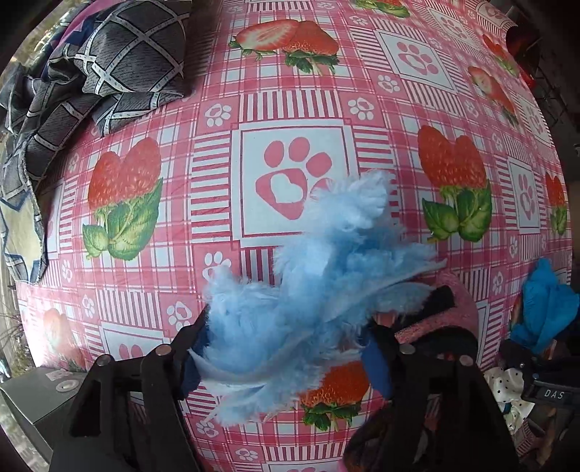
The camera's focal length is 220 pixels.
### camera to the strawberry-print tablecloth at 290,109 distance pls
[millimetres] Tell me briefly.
It's roughly 119 millimeters from the lens.

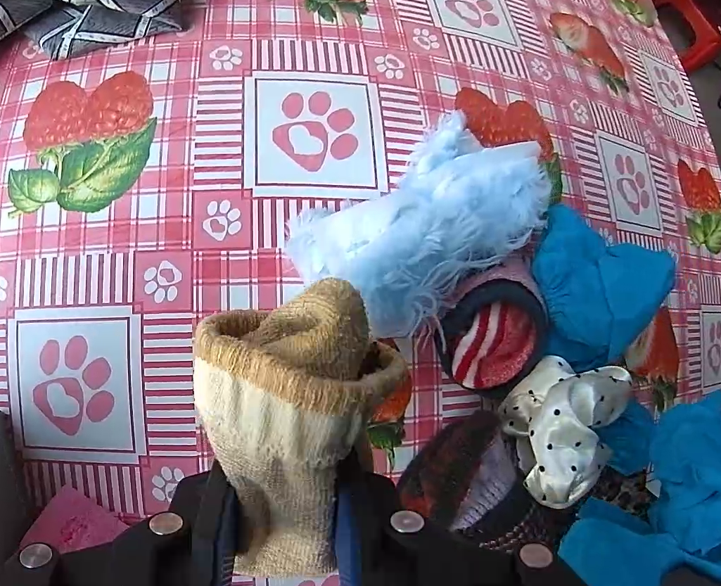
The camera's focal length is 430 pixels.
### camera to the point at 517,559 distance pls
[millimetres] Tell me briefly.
It's roughly 67 millimeters from the lens.

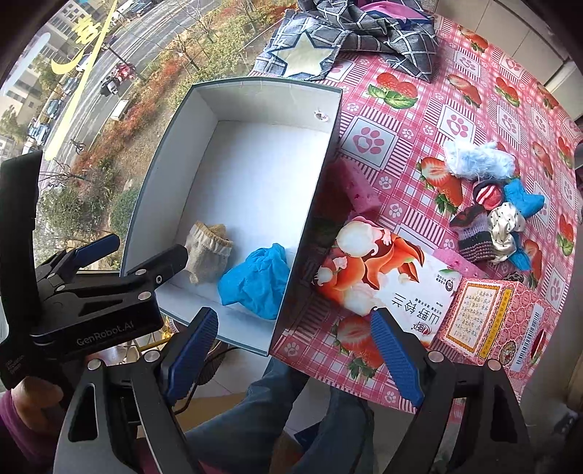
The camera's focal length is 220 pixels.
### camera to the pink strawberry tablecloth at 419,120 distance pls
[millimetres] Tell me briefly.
It's roughly 272 millimeters from the lens.

